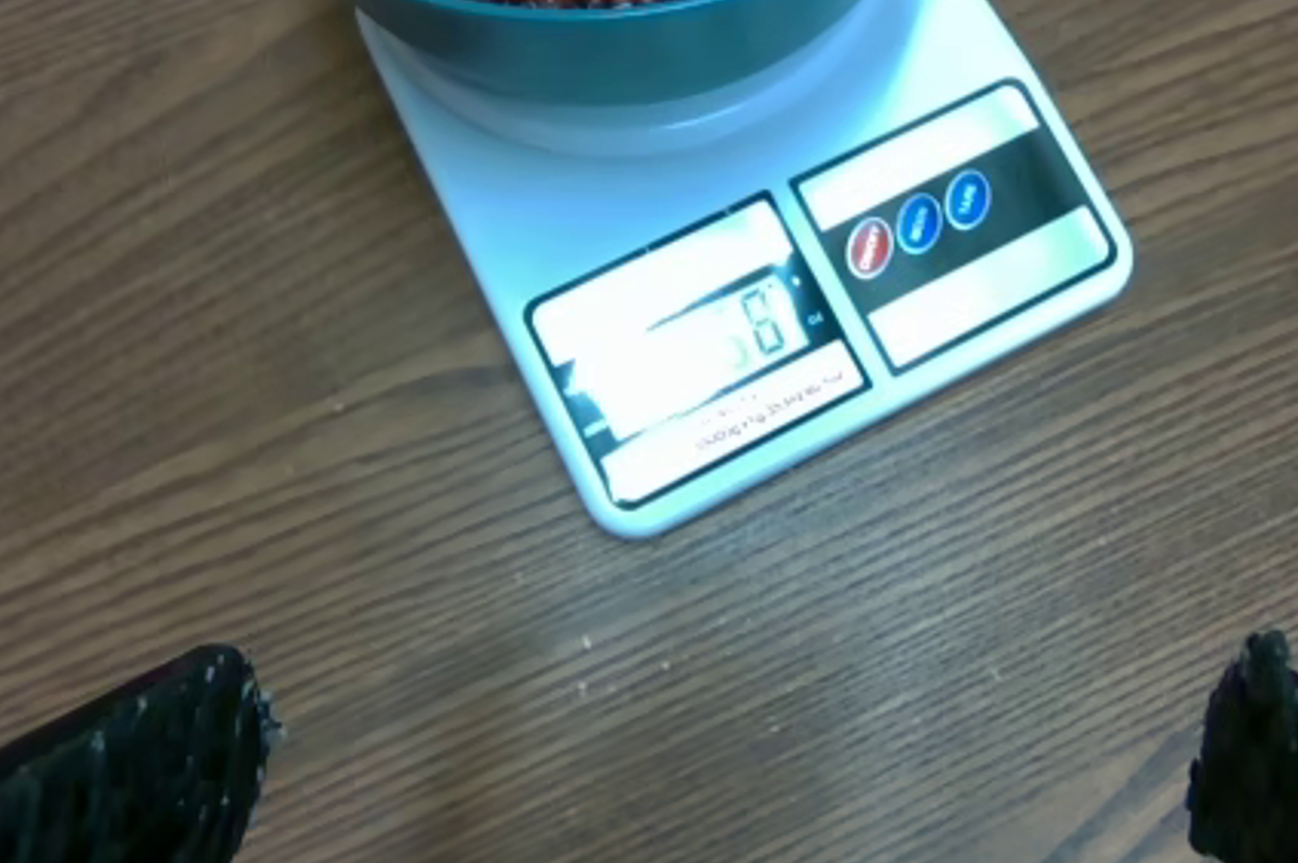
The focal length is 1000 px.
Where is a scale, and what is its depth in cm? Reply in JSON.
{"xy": [779, 246], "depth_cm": 24.7}
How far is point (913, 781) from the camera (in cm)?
23.1
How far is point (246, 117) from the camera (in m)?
0.28
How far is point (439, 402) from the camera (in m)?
0.26
